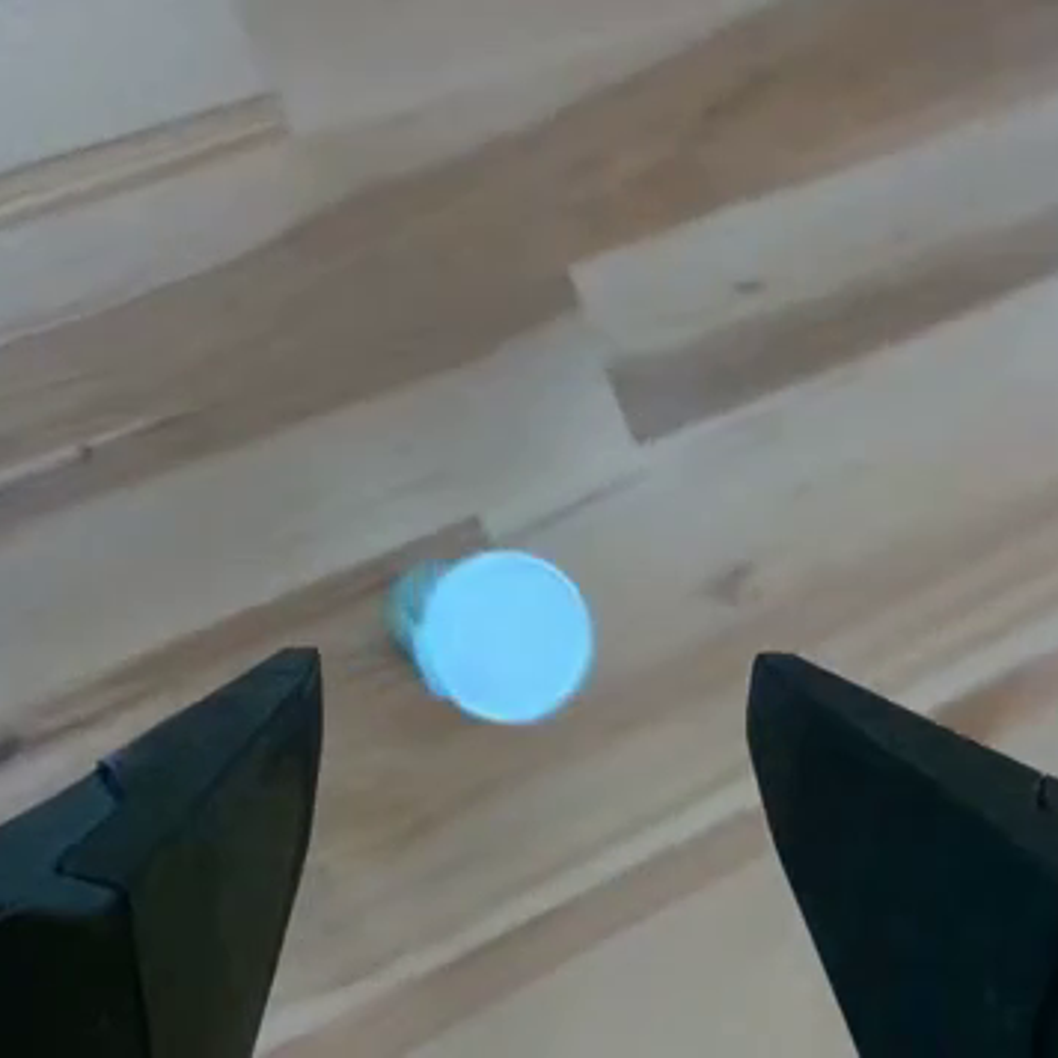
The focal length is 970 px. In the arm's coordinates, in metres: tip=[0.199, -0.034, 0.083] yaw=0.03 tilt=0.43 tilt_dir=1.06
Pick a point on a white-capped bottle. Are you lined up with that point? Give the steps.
White-capped bottle: at (491, 634)
Where the gripper would land: (473, 660)
Gap right in the picture ~ 0.002 m
Gap up in the picture ~ 0.004 m
Picture right, in the arm's axes = (cos(yaw), sin(yaw)) = (cos(0.03), sin(0.03)) = (1.000, 0.030)
Picture up, in the arm's axes = (-sin(yaw), cos(yaw)) = (-0.030, 1.000)
Move = gap right * picture right + gap up * picture up = 0.002 * (1.000, 0.030) + 0.004 * (-0.030, 1.000) = (0.002, 0.004) m
Target = tip + move = (0.199, -0.034) + (0.002, 0.004) = (0.201, -0.030) m
Distance to move = sqrt(0.002**2 + 0.004**2) = 0.004 m
Lined up (within 0.02 m)? 0.004 < 0.02, so yes
